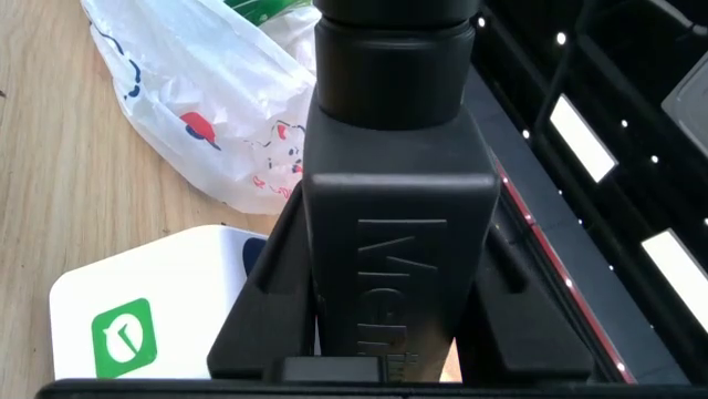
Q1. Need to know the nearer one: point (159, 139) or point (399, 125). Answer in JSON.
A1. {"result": "point (399, 125)"}

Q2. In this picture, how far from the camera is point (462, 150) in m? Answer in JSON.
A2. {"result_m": 0.07}

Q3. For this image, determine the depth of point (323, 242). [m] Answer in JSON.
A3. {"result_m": 0.07}

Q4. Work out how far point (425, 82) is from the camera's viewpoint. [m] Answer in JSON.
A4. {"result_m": 0.07}

